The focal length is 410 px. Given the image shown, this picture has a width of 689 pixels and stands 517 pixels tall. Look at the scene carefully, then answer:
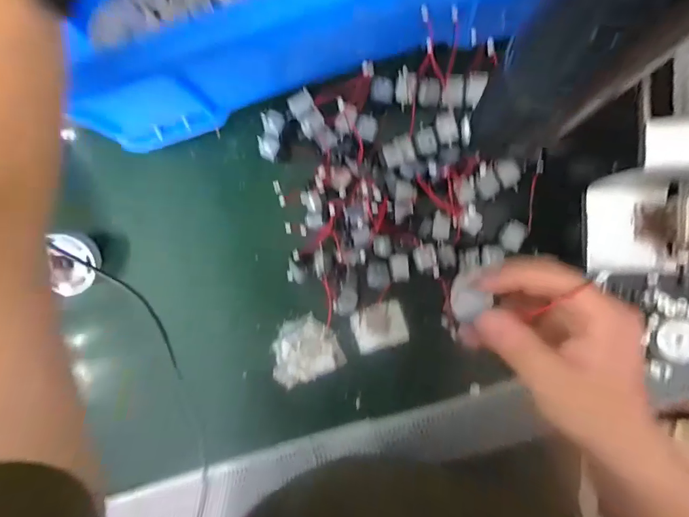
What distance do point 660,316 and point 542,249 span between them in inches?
3.76

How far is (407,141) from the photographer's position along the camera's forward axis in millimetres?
354

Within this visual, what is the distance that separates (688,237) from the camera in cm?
24.8

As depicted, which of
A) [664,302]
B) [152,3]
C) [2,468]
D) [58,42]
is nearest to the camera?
[2,468]

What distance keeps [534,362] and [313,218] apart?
21.5cm

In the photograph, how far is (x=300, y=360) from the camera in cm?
37.9

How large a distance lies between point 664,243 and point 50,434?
0.366 metres

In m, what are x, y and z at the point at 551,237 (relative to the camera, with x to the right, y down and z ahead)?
(0.172, -0.017, 0.345)

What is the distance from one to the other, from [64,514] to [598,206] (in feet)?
1.124

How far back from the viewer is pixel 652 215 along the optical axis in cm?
26.9

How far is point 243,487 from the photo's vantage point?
14.08 inches

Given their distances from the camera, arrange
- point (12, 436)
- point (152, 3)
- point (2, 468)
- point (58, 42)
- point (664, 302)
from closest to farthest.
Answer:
point (2, 468) < point (12, 436) < point (58, 42) < point (664, 302) < point (152, 3)

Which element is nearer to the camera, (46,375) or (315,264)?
(46,375)

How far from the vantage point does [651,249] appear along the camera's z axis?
270 millimetres

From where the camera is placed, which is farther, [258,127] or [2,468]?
[258,127]

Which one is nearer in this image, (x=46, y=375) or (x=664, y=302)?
(x=46, y=375)

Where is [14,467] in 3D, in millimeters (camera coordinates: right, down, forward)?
(-132, 84, 161)

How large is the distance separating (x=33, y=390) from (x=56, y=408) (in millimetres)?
14

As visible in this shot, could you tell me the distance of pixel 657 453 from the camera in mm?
210

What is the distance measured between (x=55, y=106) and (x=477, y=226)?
0.995 ft

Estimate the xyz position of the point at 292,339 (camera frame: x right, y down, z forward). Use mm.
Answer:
(-49, 75, 380)

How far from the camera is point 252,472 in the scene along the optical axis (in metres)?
0.364

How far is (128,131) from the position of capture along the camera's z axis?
14.63 inches
